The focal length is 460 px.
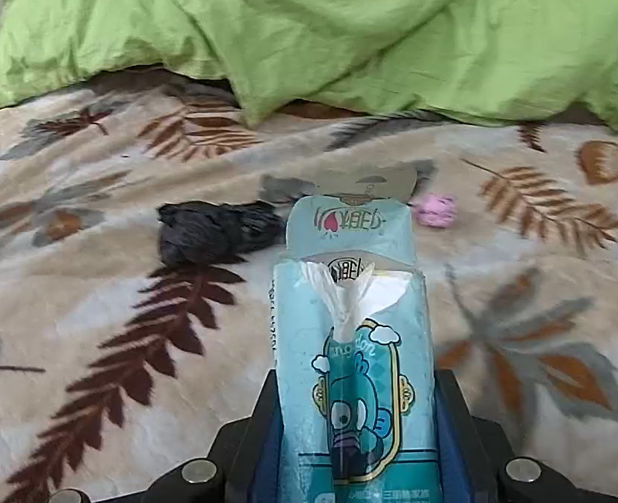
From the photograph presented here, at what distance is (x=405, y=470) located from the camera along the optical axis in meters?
0.091

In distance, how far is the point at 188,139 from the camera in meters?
0.439

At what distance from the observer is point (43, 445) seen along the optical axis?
7.29 inches

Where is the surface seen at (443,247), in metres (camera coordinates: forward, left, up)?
(0.323, -0.097, 0.003)

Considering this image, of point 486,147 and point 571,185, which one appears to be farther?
point 486,147

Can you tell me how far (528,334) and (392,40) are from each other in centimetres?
38.2

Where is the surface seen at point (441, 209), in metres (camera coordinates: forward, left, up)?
(0.333, -0.098, 0.032)

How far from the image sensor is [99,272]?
28.4 centimetres

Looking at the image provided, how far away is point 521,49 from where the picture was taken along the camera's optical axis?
0.505 m

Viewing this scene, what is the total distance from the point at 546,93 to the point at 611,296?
0.341 metres

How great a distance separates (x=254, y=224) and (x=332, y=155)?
0.538ft

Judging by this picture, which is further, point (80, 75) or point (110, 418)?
point (80, 75)

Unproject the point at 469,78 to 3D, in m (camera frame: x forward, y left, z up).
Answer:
(0.514, -0.193, 0.214)

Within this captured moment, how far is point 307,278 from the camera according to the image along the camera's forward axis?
0.114 m

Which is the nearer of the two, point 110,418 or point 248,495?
point 248,495

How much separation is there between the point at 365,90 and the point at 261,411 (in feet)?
1.573

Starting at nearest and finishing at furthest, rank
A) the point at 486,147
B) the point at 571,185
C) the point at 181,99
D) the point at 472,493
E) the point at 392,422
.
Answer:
the point at 472,493
the point at 392,422
the point at 571,185
the point at 486,147
the point at 181,99

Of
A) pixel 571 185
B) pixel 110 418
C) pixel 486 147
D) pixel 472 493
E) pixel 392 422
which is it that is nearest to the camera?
pixel 472 493

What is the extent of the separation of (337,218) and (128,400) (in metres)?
0.157

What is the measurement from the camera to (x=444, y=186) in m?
0.394

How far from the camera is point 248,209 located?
0.963 ft

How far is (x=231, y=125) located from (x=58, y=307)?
274 mm

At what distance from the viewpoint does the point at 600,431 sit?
19.5cm
